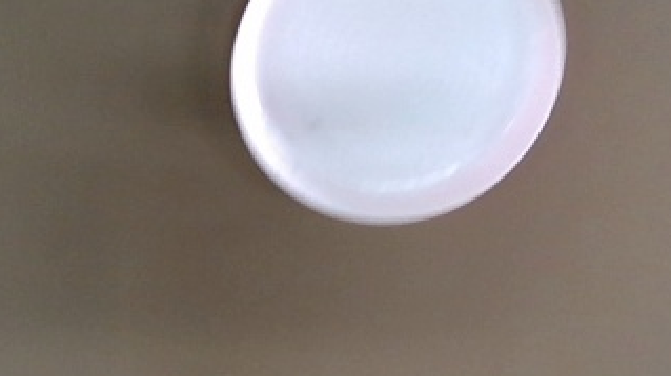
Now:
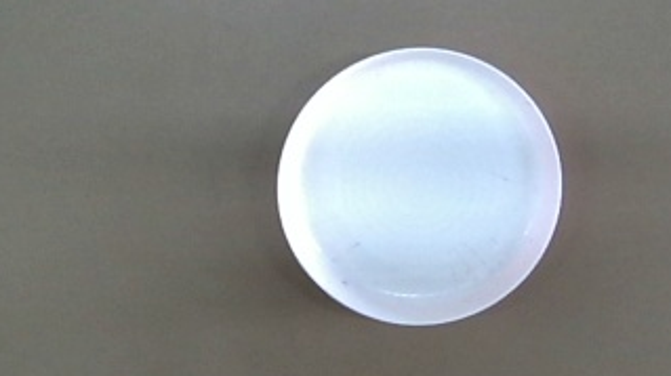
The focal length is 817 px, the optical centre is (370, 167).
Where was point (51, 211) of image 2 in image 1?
out of view
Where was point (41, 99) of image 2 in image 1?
out of view
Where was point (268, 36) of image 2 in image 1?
out of view
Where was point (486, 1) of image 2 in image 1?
out of view
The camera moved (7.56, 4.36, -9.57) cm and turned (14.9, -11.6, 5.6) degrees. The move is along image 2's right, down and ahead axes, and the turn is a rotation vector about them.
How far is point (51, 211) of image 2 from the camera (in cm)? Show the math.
In image 1: out of view, so can't triangulate
Depth by eye ~ 55.0 cm
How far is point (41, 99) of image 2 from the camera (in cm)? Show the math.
In image 1: out of view, so can't triangulate
Depth by eye ~ 53.6 cm
